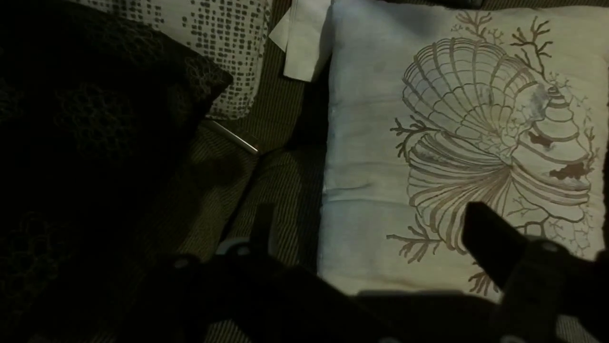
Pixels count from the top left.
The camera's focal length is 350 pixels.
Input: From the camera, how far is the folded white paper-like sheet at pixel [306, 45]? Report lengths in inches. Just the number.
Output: 21.8
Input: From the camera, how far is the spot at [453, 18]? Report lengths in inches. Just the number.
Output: 18.9
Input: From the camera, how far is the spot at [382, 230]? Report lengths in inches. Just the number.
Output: 16.2
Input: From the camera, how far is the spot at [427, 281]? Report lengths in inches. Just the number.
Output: 16.1
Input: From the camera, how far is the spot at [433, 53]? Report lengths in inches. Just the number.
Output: 18.3
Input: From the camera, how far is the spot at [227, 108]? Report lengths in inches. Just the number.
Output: 18.9
